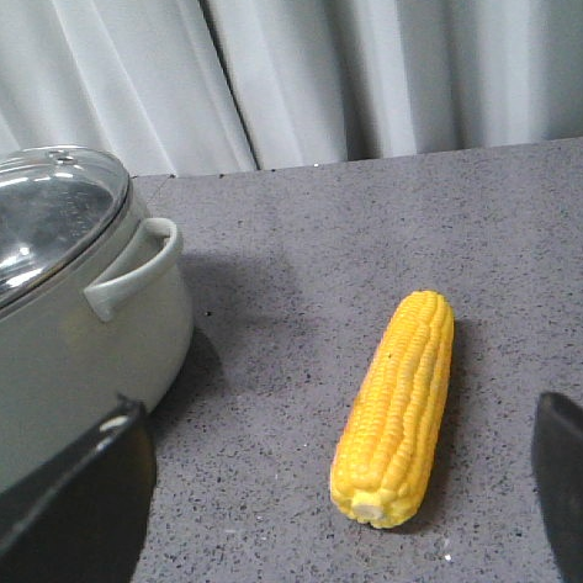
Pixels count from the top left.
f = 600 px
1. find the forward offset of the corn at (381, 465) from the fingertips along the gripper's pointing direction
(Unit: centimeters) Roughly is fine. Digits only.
14
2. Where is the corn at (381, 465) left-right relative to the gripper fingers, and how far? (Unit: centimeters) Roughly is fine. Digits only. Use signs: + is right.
2
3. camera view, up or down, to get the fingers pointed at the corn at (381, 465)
down
